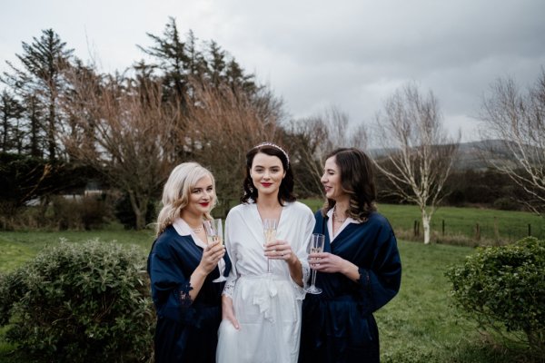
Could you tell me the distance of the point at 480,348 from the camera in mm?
5004

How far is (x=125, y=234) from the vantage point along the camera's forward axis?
1778 cm

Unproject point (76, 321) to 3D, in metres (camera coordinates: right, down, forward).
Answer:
(-1.92, 1.37, 3.58)

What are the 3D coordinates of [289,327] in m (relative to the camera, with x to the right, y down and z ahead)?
(0.12, 1.04, 2.61)

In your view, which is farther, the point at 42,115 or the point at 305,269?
the point at 42,115

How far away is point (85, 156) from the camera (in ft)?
59.0

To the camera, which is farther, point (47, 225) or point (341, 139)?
point (341, 139)

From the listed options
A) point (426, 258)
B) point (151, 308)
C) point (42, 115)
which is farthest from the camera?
point (42, 115)

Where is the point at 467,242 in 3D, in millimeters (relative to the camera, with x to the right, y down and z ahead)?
(10577, 3328, 19859)

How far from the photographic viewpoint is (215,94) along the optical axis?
23.2m

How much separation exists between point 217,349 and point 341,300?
98 centimetres

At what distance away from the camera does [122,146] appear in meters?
17.9

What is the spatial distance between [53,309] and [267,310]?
243 cm

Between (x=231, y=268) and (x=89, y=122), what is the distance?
59.3 ft

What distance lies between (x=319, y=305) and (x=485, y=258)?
279 cm

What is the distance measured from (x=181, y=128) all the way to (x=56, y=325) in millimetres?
20331

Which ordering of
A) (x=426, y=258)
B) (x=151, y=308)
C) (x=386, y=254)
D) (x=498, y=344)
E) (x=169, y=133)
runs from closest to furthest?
1. (x=386, y=254)
2. (x=151, y=308)
3. (x=498, y=344)
4. (x=426, y=258)
5. (x=169, y=133)

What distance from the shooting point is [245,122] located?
19453 mm

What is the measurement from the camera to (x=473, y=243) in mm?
19391

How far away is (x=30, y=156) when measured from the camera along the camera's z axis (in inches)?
723

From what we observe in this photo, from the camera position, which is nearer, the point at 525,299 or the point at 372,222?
the point at 372,222

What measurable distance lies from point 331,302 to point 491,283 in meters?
2.44

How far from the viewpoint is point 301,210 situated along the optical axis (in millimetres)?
3027
